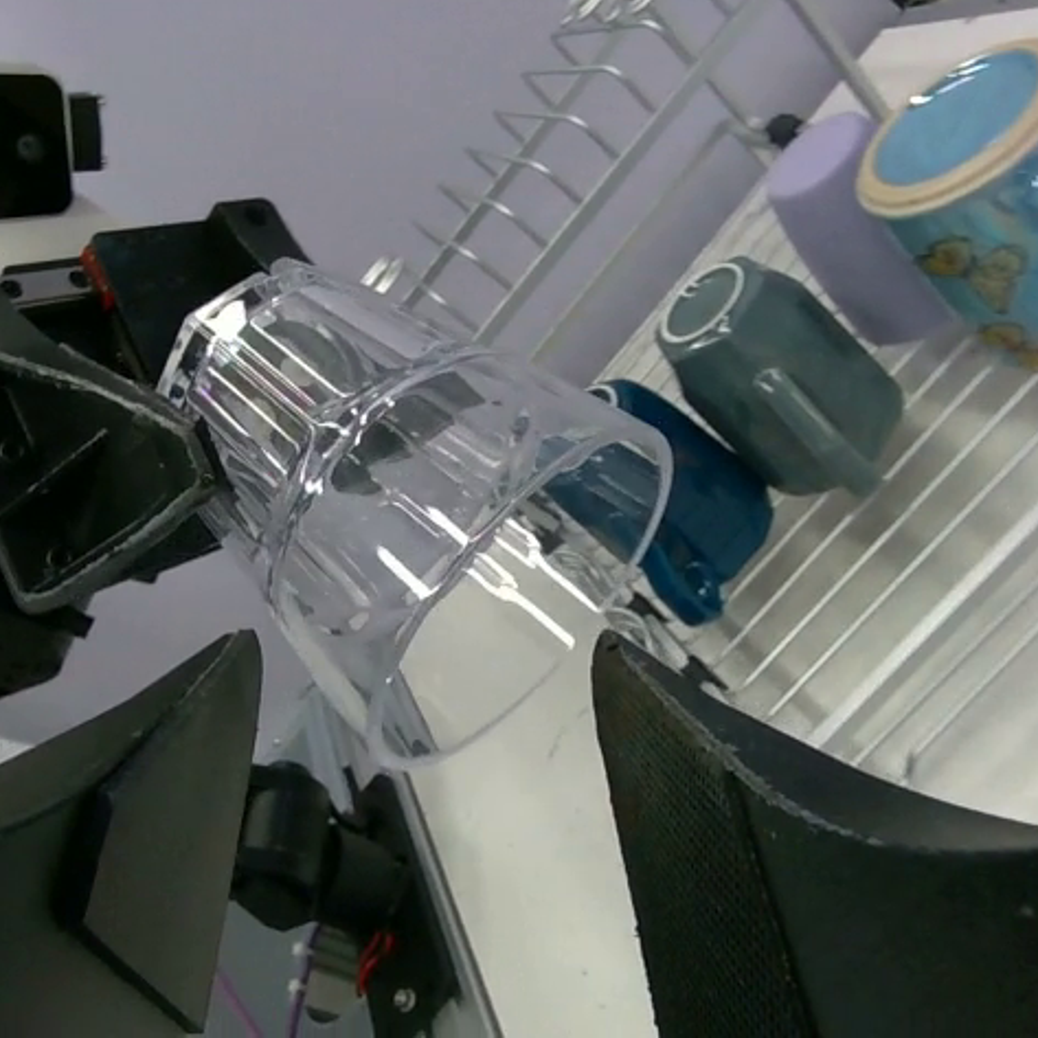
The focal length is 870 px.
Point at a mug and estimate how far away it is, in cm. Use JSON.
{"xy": [771, 369], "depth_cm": 39.2}
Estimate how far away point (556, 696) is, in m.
0.593
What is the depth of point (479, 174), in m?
0.706
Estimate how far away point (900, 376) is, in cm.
50.1
